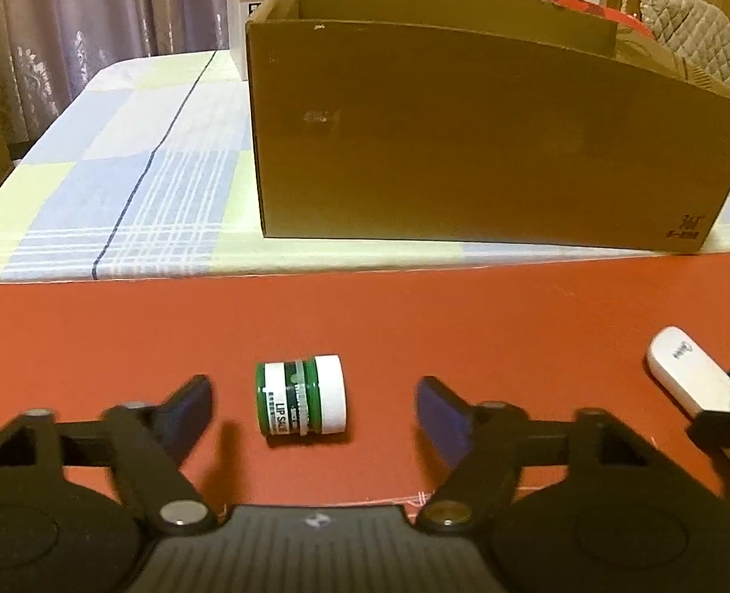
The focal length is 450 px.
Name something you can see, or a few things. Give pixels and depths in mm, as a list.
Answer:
- red counter (86, 324): 206 mm
- little green jar (302, 397): 161 mm

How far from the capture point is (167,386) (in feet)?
0.615

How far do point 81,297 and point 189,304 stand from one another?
0.222 feet

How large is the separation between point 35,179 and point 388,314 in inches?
12.20

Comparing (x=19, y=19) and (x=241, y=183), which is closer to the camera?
(x=241, y=183)

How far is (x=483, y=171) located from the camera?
23.5 cm

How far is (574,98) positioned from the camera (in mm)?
201

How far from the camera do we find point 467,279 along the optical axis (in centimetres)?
25.2

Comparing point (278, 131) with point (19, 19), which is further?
point (19, 19)

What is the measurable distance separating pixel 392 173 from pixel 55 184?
268 millimetres

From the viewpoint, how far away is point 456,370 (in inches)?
8.22

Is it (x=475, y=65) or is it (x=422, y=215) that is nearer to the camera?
(x=475, y=65)

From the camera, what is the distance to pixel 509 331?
0.227 meters

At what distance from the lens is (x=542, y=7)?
13.31 inches

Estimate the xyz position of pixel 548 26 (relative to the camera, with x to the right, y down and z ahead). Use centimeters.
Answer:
(18.3, -25.2, 35.1)

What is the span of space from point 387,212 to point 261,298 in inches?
3.36

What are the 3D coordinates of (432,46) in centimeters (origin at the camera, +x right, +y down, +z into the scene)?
(3.3, -11.3, 18.2)

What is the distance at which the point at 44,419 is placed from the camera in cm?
7.7
